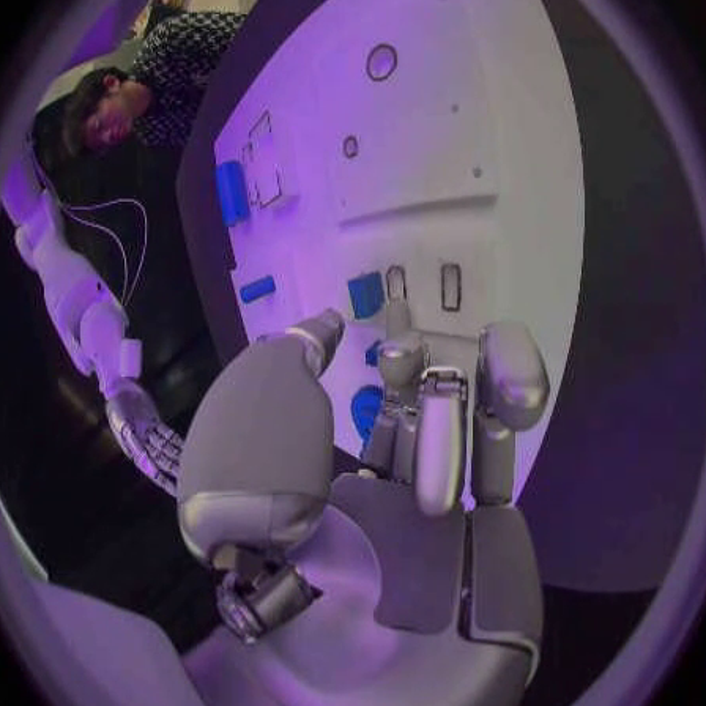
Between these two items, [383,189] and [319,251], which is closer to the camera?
[383,189]

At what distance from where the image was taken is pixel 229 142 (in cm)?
19.6

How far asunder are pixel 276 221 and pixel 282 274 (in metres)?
0.046

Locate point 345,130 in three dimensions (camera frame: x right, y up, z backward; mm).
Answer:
(-4, 123, -117)

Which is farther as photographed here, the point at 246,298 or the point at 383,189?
the point at 246,298

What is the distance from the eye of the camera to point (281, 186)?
154 millimetres

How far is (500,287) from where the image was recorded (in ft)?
0.344

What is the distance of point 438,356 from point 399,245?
6.8 cm

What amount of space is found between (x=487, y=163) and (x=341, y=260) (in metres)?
0.118

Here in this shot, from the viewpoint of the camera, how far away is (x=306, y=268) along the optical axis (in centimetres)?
19.2

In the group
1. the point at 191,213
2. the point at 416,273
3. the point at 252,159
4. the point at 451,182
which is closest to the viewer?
the point at 451,182

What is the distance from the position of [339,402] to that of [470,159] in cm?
21.7

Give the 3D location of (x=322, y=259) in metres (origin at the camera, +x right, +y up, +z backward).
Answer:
(-0.026, 0.065, -0.177)

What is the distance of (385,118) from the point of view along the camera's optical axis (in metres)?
0.101

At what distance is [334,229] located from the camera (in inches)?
6.26

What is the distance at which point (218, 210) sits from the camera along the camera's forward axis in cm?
27.2

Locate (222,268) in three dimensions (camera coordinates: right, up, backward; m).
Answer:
(-0.221, 0.116, -0.314)

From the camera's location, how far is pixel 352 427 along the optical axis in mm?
246

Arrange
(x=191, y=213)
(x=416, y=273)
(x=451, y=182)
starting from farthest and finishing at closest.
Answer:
(x=191, y=213) > (x=416, y=273) > (x=451, y=182)

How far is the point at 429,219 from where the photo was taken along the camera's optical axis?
11.6 centimetres

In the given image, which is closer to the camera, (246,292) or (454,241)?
(454,241)

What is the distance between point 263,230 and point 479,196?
0.211 m
